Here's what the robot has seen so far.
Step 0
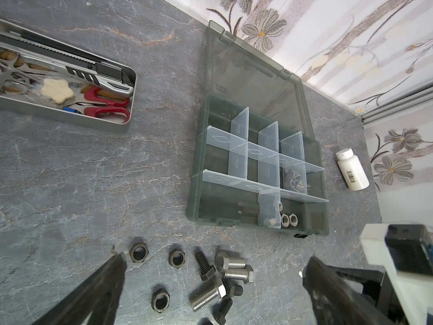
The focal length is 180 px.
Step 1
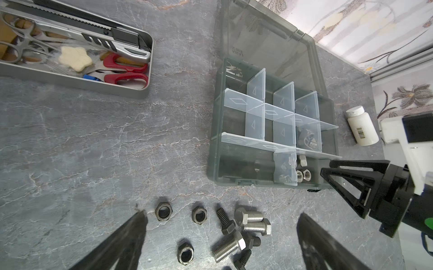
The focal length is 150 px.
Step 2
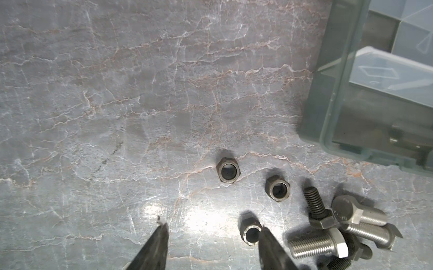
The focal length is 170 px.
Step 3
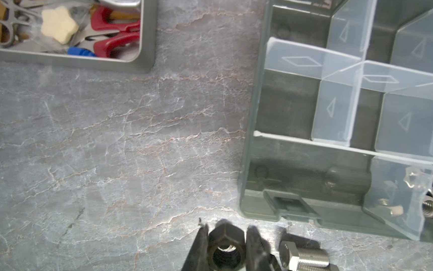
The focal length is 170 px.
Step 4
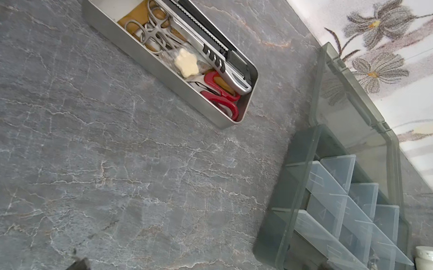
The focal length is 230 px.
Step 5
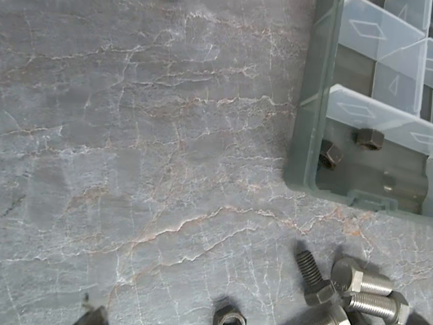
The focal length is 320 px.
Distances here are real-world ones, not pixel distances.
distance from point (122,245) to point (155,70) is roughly 11.0 centimeters
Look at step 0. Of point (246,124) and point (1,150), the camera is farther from point (246,124).
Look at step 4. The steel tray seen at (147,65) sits 23.2 centimeters from the camera.
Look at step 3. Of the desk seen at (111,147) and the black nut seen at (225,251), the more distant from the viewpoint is the desk.
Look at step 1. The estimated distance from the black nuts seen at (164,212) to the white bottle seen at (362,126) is 55.2 centimeters.
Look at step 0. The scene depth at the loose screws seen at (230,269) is 28.3 centimeters.
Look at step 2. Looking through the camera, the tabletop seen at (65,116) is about 15.6 centimeters away.
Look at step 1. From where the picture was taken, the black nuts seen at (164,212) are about 21.2 centimeters away.
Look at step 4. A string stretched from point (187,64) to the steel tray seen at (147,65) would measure 4.5 centimeters.
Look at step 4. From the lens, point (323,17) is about 46.8 centimeters away.
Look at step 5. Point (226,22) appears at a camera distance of 24.1 centimeters.
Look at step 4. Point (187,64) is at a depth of 25.4 centimeters.
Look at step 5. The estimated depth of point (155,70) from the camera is 22.5 centimeters.
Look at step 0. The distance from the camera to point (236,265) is 28.8 centimeters.
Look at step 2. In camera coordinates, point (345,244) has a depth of 16.6 centimeters.
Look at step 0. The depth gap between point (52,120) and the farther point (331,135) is 33.9 centimeters.
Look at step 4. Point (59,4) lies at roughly 20.1 centimeters from the camera.
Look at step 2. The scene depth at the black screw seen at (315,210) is 17.1 centimeters.
